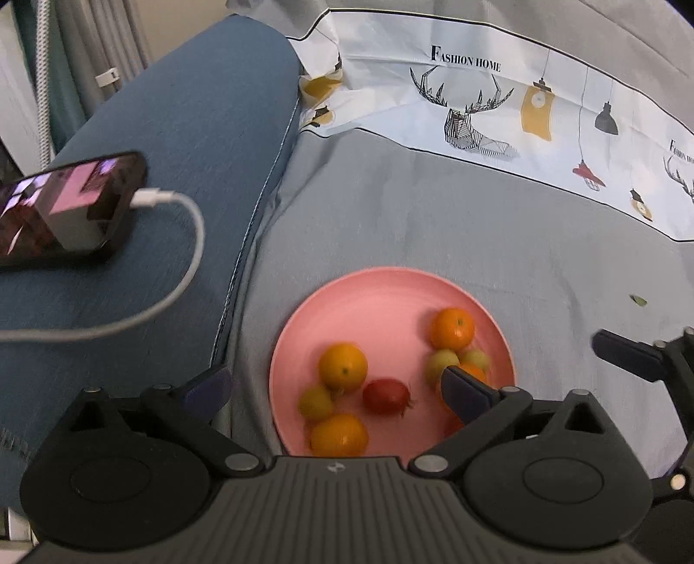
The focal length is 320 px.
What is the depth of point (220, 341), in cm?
23.7
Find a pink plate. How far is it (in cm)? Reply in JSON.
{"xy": [381, 310], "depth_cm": 28.2}
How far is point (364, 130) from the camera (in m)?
0.421
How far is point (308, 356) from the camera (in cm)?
25.6
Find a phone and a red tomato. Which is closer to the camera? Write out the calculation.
Phone: pixel (70, 212), depth ~ 13.0 cm
Red tomato: pixel (386, 396), depth ~ 22.9 cm
Depths: 13.0 < 22.9
Closer to the camera: phone
